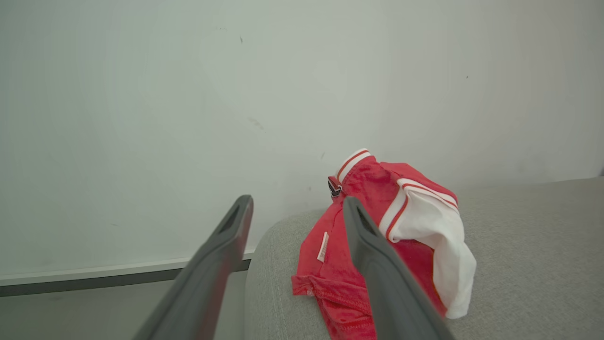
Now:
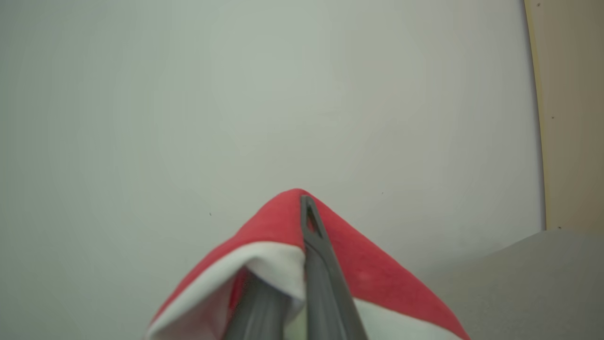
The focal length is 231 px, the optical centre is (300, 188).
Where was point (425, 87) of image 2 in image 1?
out of view
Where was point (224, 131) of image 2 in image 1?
out of view
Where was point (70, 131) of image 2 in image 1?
out of view
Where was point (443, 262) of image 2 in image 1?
[485, 180]
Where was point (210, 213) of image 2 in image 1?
[231, 30]
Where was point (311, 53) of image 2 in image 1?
out of view
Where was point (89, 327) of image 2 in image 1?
[61, 157]
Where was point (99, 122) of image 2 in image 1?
out of view
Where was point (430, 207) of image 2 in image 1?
[504, 111]
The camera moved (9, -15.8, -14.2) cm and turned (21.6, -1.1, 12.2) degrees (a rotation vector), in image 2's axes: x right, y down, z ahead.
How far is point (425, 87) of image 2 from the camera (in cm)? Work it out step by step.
In image 1: out of view, so can't triangulate
Depth by eye ≈ 78.6 cm
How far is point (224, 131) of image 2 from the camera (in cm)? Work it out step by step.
In image 1: out of view, so can't triangulate
Depth by eye ≈ 64.7 cm
